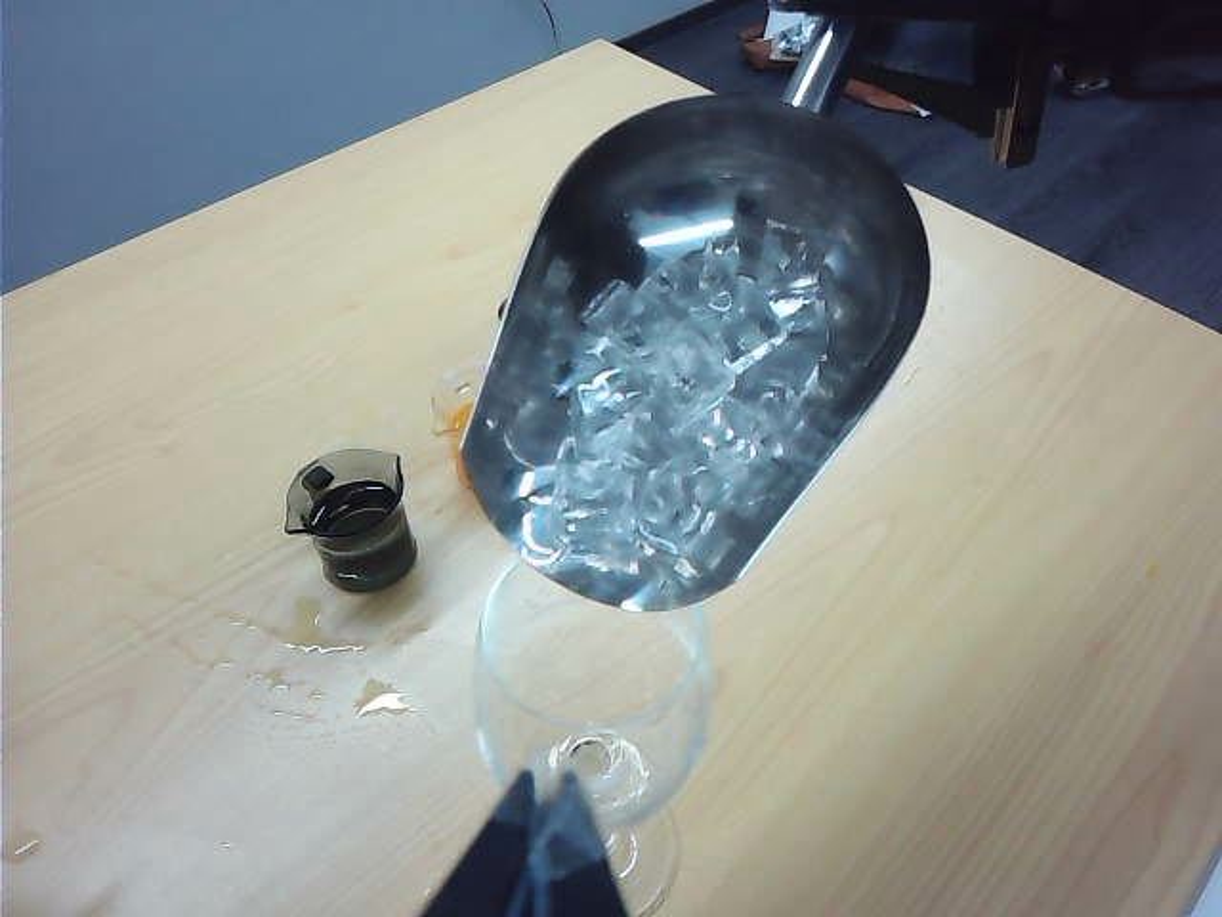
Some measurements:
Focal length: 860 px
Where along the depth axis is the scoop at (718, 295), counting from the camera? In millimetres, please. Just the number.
274
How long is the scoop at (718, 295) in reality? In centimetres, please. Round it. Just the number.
17
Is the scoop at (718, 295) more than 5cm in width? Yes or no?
yes
